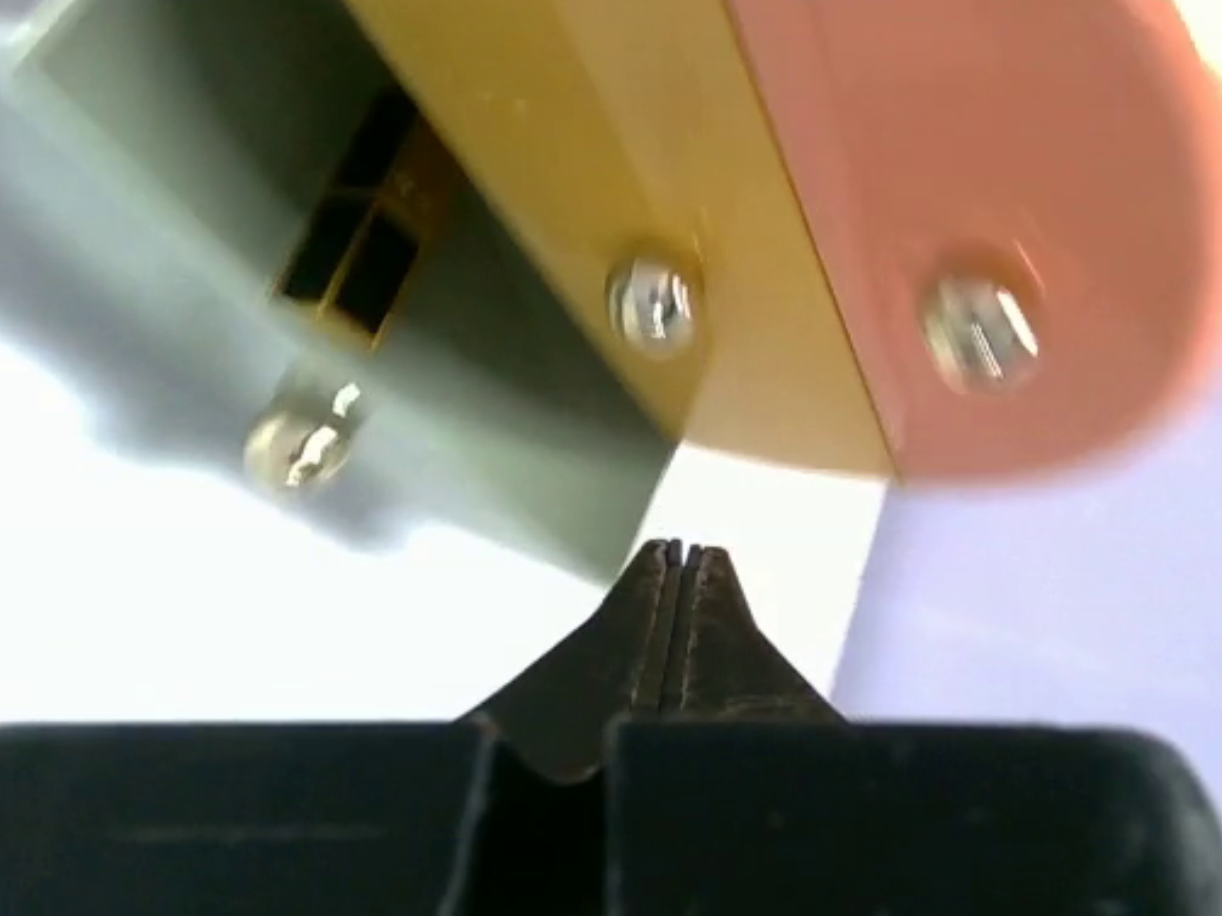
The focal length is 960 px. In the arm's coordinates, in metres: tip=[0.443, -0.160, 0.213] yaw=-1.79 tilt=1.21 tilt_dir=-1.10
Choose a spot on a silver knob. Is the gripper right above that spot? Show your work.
Silver knob: pixel (977, 334)
Spot straight below the gripper: (14, 441)
Offset right in the image ≈ 0.071 m
Offset up in the image ≈ 0.030 m
Image right, in the arm's axes = (cos(yaw), sin(yaw)) = (cos(-1.79), sin(-1.79)) = (-0.217, -0.976)
Image up, in the arm's axes = (-sin(yaw), cos(yaw)) = (0.976, -0.217)
Move = offset right * image right + offset up * image up = 0.071 * (-0.217, -0.976) + 0.030 * (0.976, -0.217) = (0.014, -0.076) m
New position = tip + move = (0.443, -0.160) + (0.014, -0.076) = (0.457, -0.236) m
Length of the move = sqrt(0.014^2 + (-0.076)^2) = 0.077 m
Lined up (within 0.02 m)? 0.077 >= 0.02, so no
